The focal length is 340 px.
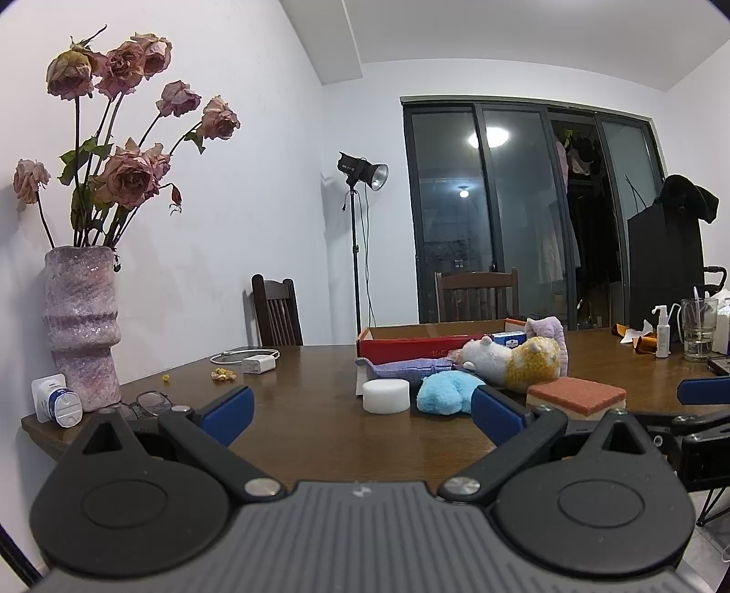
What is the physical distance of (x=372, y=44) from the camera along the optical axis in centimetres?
197.6

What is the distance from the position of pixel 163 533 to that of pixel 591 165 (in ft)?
12.342

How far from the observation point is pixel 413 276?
2.265 metres

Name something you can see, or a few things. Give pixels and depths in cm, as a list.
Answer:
- wooden table [320,438]: 33.0 cm
- red-topped sponge block [577,397]: 28.0 cm
- charger [258,364]: 63.8 cm
- purple cloth [402,367]: 44.7 cm
- red cardboard box [411,345]: 53.0 cm
- white round sponge [386,396]: 39.1 cm

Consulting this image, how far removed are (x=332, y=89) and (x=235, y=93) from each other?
5.242 ft

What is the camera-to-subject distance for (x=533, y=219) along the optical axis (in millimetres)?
2233

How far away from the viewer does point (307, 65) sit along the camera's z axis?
1875 mm

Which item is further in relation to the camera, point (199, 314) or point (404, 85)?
point (404, 85)

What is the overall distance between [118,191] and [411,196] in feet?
7.036

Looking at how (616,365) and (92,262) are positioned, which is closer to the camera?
(92,262)

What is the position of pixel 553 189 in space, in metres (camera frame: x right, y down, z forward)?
(1.440, -0.877, 2.189)

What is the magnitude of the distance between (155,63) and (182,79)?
0.504 metres

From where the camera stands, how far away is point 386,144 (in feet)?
7.392

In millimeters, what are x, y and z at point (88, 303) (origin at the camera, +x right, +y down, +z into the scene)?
(-381, -3, 358)

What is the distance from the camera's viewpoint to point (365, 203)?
7.396 ft

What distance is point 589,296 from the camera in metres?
2.783

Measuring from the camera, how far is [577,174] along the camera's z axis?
2722 mm

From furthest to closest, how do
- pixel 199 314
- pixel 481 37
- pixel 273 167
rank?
pixel 481 37, pixel 273 167, pixel 199 314
